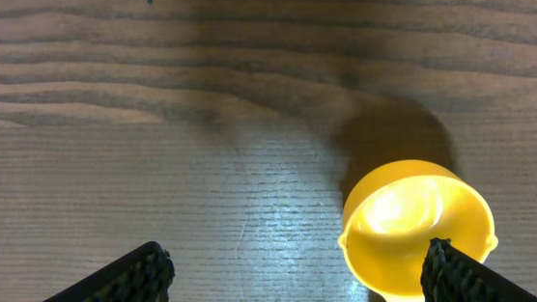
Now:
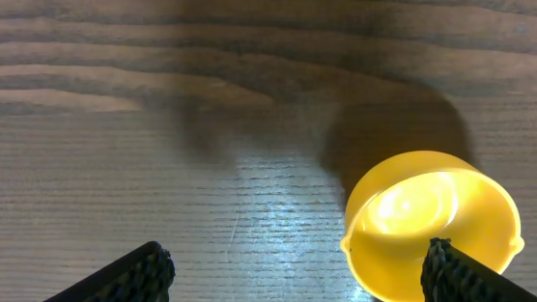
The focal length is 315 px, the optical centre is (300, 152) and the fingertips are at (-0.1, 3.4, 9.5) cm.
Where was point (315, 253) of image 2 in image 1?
[316, 250]
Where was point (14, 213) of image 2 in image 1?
[46, 213]
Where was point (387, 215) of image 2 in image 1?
[380, 216]
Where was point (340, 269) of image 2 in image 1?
[338, 265]
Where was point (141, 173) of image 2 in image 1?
[161, 178]
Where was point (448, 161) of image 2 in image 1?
[434, 169]
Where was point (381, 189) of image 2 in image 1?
[375, 193]
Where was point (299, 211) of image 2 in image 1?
[302, 212]
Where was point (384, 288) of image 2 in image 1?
[378, 282]
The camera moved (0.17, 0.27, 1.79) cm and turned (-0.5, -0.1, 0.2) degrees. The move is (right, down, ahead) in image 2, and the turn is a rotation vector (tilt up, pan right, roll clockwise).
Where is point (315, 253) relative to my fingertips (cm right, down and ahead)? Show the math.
In image 1: (316, 250)
Lens distortion: small
Corrected for the turn = (316, 250) rotated by (0.5, 0.1, -0.2) degrees = (317, 247)
Shift in y = 247 - 253 = -6 px, too small to triangulate
Depth: about 15.4 cm
Right of the camera = (x - centre x) * depth / focal length = (315 - 300) * 15.4 / 315 = 0.7 cm
Down from the camera = (y - centre y) * depth / focal length = (253 - 152) * 15.4 / 315 = 4.9 cm
From the fingertips = (right, down, depth) - fingertips = (0.7, 4.9, 15.4) - (-0.1, 3.4, 9.5) = (0.8, 1.5, 5.9) cm
Between the fingers? no
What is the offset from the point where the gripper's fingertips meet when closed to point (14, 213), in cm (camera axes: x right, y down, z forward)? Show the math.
In image 1: (46, 213)
Lens distortion: small
Corrected for the turn = (46, 213) rotated by (0.5, 0.1, -0.2) degrees = (48, 211)
Shift in x = 48 - 14 = 34 px
Pixels from centre = 48 - 300 = -252 px
Depth = (focal length * move right - pixels from centre * move ahead) / shift = (315 * 0.17 - (-252) * 1.79) / 34 = (53.55 - (-451.08)) / 34 = 504.63 / 34 = 14.8 cm
Right of the camera: about -13.6 cm
Down from the camera: about 3.0 cm
From the fingertips = (right, down, depth) - fingertips = (-13.6, 3.0, 14.8) - (-0.1, 3.4, 9.5) = (-13.5, -0.4, 5.3) cm
Between the fingers? no
